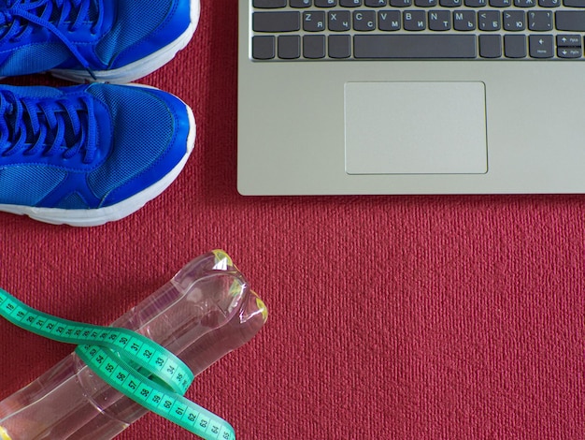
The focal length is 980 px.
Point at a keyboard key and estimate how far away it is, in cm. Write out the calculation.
Pixel: (414, 46)
Opposite edges: (353, 46), (475, 46)
Span in pixels = 475 - 353 = 122 px
Actual span: about 9.1 cm
Depth = focal length * actual span / span in pixels = 980 * 9.1 / 122 = 73.1 cm
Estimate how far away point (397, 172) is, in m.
0.731
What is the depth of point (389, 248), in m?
0.767
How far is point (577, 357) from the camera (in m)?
0.760
